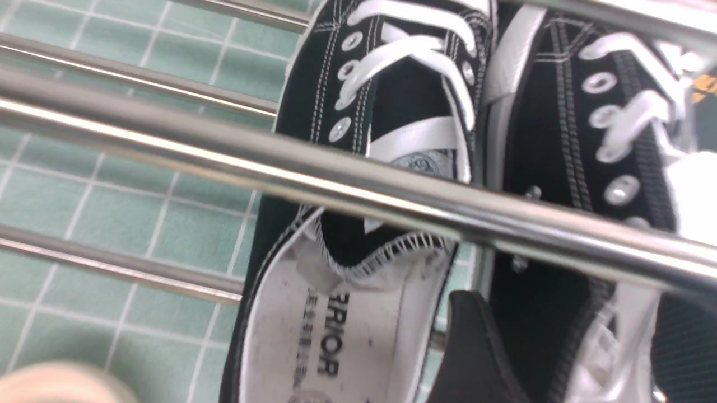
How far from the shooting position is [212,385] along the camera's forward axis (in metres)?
0.270

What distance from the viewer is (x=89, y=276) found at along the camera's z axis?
0.282m

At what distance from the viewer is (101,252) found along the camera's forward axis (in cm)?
28.8

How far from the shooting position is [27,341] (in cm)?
27.0

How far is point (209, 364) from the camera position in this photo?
273 mm

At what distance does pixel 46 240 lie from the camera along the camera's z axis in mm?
288
